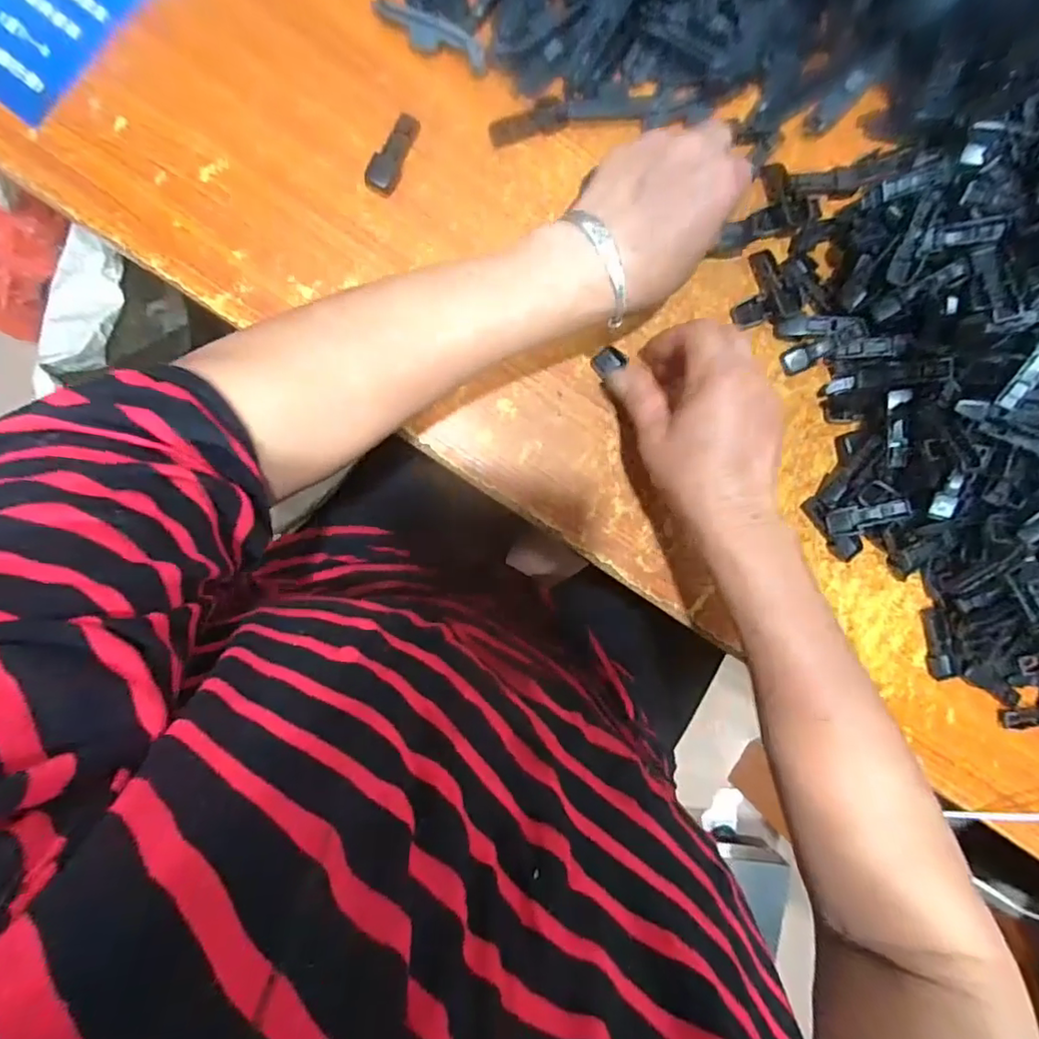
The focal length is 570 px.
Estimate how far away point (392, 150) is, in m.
0.35
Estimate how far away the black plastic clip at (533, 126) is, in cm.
37.1
